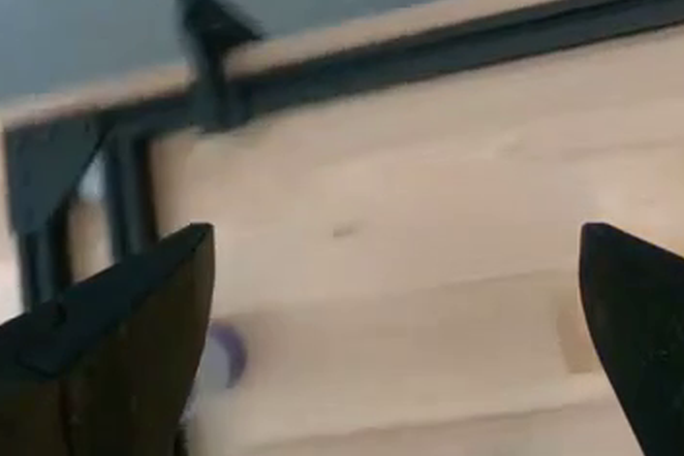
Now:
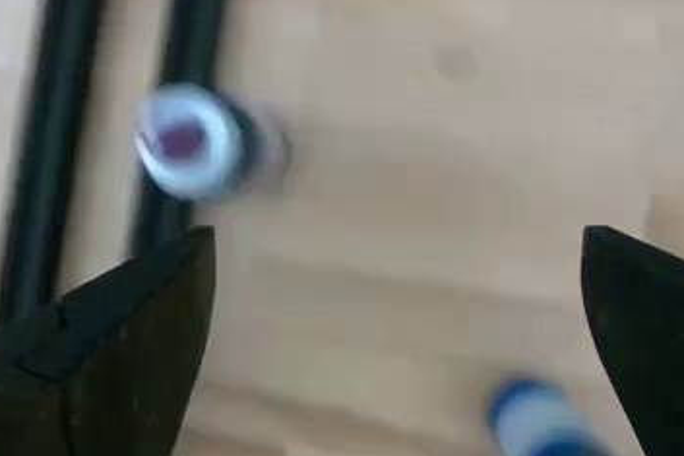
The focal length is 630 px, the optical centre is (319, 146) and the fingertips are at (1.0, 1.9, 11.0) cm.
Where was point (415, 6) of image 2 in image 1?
[303, 198]
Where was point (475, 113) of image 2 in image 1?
[380, 266]
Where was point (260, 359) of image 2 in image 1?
out of view
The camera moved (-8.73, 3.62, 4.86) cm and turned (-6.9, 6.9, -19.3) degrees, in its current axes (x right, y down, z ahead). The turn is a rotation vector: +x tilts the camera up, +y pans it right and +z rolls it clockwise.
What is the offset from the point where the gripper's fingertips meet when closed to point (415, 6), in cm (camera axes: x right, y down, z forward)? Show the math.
In image 1: (303, 198)
Lens distortion: small
With the camera's turn undone = (303, 198) rotated by (6.9, -6.9, 19.3) degrees = (224, 102)
Shift in x = 224 - 415 = -191 px
Pixels from centre = 224 - 319 = -95 px
Depth = (focal length * move right - pixels from centre * move ahead) / shift = (630 * (-8.73) - (-95) * 4.86) / (-191) = (-5499.9 - (-461.7)) / (-191) = -5038.2 / (-191) = 26.4 cm
Right of the camera = (x - centre x) * depth / focal length = (415 - 319) * 26.4 / 630 = 4.0 cm
Down from the camera = (y - centre y) * depth / focal length = (6 - 146) * 26.4 / 630 = -5.9 cm
From the fingertips = (right, down, depth) - fingertips = (4.0, -5.9, 26.4) - (1.0, 1.9, 11.0) = (3.0, -7.8, 15.4) cm
Would the fingertips close on that exact spot? no
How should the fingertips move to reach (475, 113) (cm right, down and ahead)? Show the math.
In image 1: (380, 266)
Lens distortion: small
With the camera's turn undone = (380, 266) rotated by (6.9, -6.9, 19.3) degrees = (275, 191)
Shift in x = 275 - 475 = -200 px
Pixels from centre = 275 - 319 = -44 px
Depth = (focal length * move right - pixels from centre * move ahead) / shift = (630 * (-8.73) - (-44) * 4.86) / (-200) = (-5499.9 - (-213.84)) / (-200) = -5286.06 / (-200) = 26.4 cm
Right of the camera = (x - centre x) * depth / focal length = (475 - 319) * 26.4 / 630 = 6.5 cm
Down from the camera = (y - centre y) * depth / focal length = (113 - 146) * 26.4 / 630 = -1.4 cm
From the fingertips = (right, down, depth) - fingertips = (6.5, -1.4, 26.4) - (1.0, 1.9, 11.0) = (5.5, -3.3, 15.4) cm
Would the fingertips close on that exact spot? no
